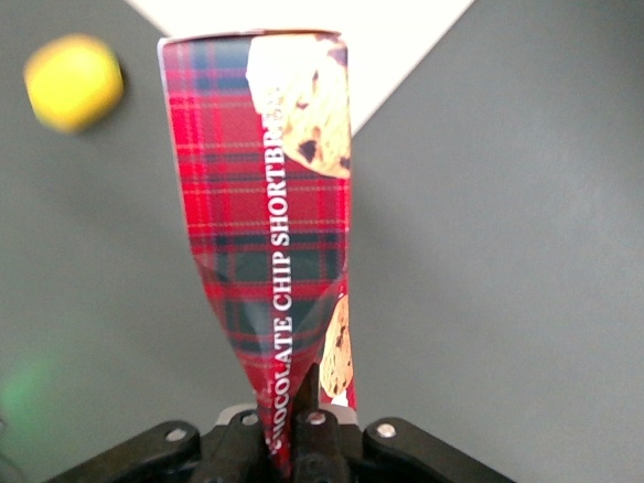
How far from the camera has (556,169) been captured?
392mm

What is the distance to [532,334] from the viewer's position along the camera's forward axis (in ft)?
1.479

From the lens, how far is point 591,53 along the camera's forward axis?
357 mm

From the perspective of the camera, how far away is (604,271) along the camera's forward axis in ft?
1.395

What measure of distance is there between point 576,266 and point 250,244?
43.0cm

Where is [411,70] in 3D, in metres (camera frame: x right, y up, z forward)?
(0.077, 0.147, 0.365)

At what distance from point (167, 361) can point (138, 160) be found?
0.228 m

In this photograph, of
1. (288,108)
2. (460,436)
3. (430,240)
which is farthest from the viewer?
(460,436)

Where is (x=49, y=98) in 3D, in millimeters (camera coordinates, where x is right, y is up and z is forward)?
(-229, 120, 356)

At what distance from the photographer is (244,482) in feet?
0.280

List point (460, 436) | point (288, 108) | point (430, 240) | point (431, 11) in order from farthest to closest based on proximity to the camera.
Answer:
point (460, 436), point (430, 240), point (431, 11), point (288, 108)

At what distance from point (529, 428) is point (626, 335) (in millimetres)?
148

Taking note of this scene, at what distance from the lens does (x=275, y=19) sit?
35.5 cm

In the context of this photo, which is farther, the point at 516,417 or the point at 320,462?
the point at 516,417

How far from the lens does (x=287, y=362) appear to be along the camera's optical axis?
0.320ft

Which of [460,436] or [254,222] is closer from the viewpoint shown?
[254,222]

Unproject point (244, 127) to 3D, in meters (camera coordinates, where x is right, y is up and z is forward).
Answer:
(-0.015, 0.022, 0.082)

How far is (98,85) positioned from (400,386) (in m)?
0.422

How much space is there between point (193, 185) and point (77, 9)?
0.367m

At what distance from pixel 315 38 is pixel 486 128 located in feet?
1.124

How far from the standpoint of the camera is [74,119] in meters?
0.373

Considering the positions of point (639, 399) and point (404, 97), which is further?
point (639, 399)

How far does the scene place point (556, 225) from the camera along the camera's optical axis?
1.346 feet
